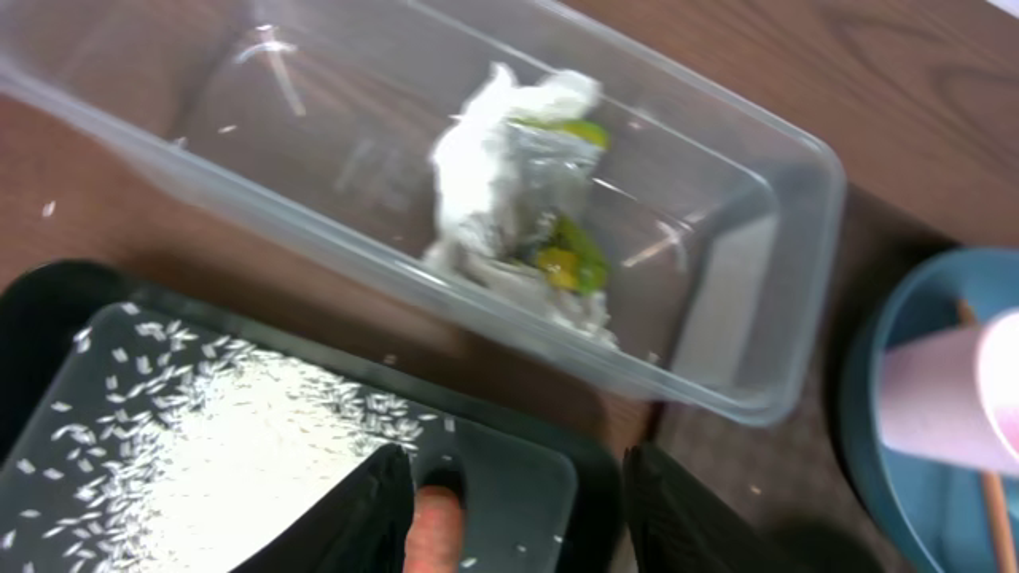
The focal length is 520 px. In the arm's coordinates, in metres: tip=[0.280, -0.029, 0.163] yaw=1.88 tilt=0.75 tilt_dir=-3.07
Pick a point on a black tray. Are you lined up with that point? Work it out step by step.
Black tray: at (51, 301)
Going straight down, the gripper lands at: (436, 442)
Error right in the image ~ -0.169 m
Error up in the image ~ 0.057 m
Image right, in the arm's axes = (cos(yaw), sin(yaw)) = (cos(1.88), sin(1.88)) = (-0.304, 0.953)
Image up, in the arm's axes = (-sin(yaw), cos(yaw)) = (-0.953, -0.304)
Move = error right * image right + error up * image up = -0.169 * (-0.304, 0.953) + 0.057 * (-0.953, -0.304) = (-0.003, -0.178) m
Target = tip + move = (0.280, -0.029) + (-0.003, -0.178) = (0.277, -0.207) m
Distance to move = sqrt((-0.003)**2 + (-0.178)**2) = 0.178 m
Lined up (within 0.02 m)? 0.178 >= 0.02, so no
